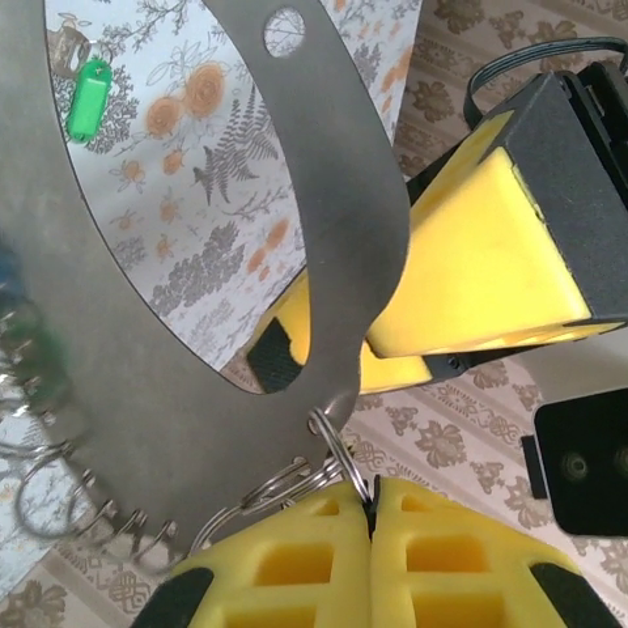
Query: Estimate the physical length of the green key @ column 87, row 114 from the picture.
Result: 0.05 m.
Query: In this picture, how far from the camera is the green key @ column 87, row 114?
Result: 0.29 m.
